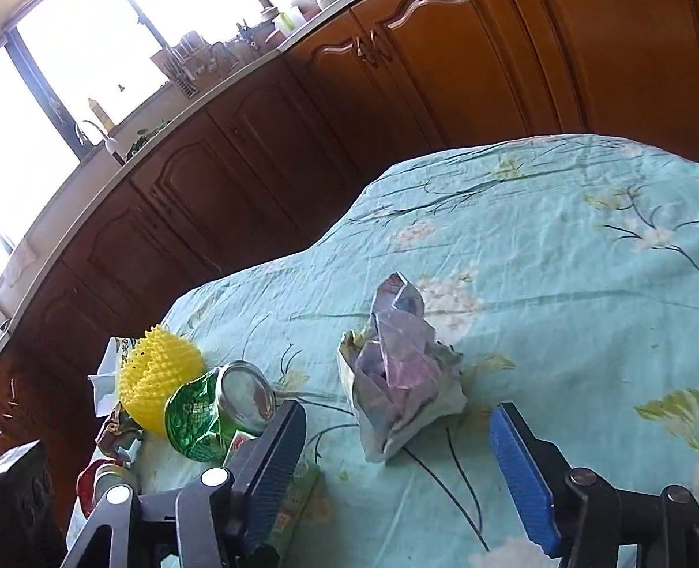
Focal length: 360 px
The camera sees the point at (194, 265) at a depth of 47 inches.
A string stretched from the point at (254, 109) to the point at (134, 113) would measure 26 inches.
The picture puts the point at (549, 526) at a depth of 2 inches.
